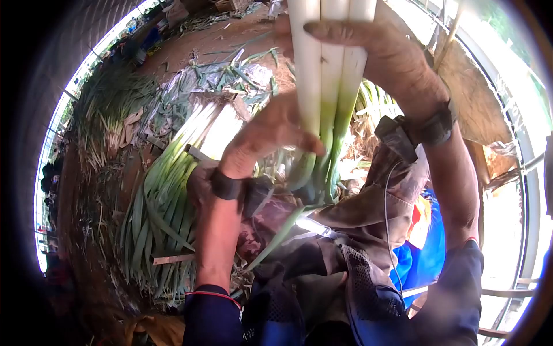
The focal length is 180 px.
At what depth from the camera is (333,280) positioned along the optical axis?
30.8 cm

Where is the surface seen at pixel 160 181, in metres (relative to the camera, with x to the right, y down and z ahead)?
(-0.415, 0.027, 0.531)

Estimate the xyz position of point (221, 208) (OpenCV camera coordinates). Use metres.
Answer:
(-0.087, 0.055, 0.264)

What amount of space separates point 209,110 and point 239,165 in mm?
569

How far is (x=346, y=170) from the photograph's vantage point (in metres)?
0.811

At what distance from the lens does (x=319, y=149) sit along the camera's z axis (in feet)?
0.660

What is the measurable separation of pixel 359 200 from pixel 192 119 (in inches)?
27.98

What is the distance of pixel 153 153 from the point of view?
61.0 cm

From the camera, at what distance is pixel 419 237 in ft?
1.822

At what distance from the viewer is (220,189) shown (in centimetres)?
25.3

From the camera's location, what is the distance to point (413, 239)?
562 millimetres

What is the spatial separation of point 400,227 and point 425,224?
1.481 feet

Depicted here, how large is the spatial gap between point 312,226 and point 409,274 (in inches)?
24.11

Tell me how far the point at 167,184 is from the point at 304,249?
1.577 ft

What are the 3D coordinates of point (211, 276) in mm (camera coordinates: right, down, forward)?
(-117, 177, 254)

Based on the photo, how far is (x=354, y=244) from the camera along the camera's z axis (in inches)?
15.90

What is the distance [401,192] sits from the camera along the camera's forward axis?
1.069 feet
